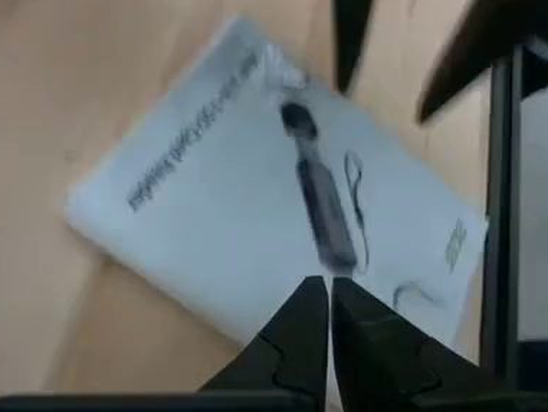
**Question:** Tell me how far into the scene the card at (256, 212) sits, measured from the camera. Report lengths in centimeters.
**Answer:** 14.8cm

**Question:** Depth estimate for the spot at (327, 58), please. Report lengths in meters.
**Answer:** 0.181m

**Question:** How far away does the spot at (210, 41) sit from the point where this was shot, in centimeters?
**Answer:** 16.2cm

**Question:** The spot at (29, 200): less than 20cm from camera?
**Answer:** Yes

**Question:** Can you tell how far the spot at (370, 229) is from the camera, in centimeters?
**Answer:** 16.5cm

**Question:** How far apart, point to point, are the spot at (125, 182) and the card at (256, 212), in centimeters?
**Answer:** 4.0cm

